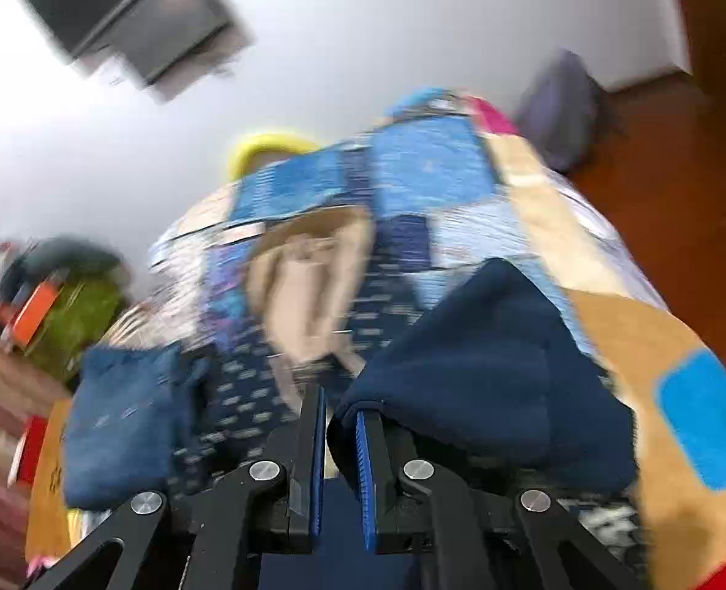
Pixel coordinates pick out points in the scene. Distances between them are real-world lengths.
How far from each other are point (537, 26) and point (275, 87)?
108.0 centimetres

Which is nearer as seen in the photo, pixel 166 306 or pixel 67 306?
pixel 166 306

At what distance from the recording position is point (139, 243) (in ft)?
5.039

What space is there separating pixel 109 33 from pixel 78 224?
3.037 ft

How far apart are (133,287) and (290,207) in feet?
4.771

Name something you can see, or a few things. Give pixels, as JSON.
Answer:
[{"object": "plain navy sleeve", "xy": [497, 382]}]

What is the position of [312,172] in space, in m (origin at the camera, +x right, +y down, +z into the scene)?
(-0.095, -0.238, 0.699)

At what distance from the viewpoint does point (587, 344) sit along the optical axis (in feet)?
0.861

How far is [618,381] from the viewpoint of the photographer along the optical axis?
23.4cm

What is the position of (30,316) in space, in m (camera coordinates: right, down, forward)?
(-1.364, 0.080, 1.108)

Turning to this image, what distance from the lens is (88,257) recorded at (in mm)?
1388

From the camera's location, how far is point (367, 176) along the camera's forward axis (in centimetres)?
64.1

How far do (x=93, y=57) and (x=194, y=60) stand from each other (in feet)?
1.416

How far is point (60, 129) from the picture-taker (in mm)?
1090

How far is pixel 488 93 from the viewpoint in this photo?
1321 millimetres

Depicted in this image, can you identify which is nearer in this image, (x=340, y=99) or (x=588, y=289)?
(x=588, y=289)

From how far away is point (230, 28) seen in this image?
1025mm

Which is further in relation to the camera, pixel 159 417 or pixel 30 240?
pixel 30 240
